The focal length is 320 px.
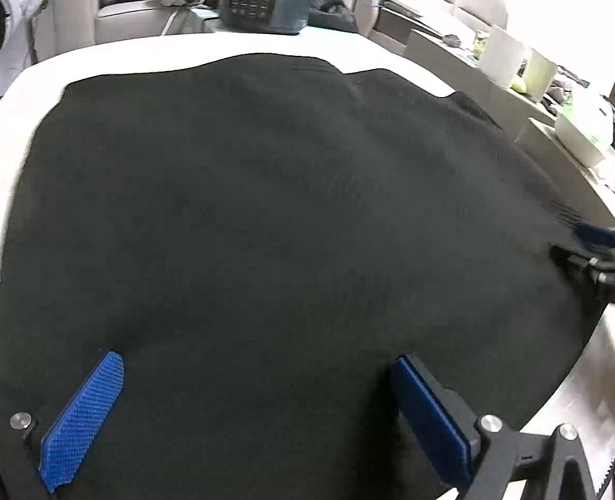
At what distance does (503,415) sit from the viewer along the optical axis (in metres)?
0.131

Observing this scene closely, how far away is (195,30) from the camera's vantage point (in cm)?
98.4

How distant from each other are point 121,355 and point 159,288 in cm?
3.4

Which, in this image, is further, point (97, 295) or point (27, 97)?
point (27, 97)

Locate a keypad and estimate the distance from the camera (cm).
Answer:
[257, 1], 73.6 cm

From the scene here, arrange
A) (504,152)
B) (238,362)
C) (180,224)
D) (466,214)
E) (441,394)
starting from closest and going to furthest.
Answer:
1. (441,394)
2. (238,362)
3. (180,224)
4. (466,214)
5. (504,152)

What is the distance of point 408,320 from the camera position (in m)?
0.151

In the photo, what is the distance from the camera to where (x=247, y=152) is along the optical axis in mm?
208

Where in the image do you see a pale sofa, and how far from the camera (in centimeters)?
(119, 11), 99.0 centimeters

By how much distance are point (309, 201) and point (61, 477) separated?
17.6cm

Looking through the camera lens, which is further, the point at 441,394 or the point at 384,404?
the point at 384,404

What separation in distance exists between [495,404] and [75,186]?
0.875ft

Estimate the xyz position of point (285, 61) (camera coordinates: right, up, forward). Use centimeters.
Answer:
(-1.7, 21.2, 31.8)

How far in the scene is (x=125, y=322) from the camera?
0.115 m

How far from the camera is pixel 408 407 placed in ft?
0.349

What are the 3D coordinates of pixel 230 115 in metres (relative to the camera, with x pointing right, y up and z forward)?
(-0.058, 0.108, 0.234)

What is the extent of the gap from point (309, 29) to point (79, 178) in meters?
1.159

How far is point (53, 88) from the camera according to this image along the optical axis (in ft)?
0.856

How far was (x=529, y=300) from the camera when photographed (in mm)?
188
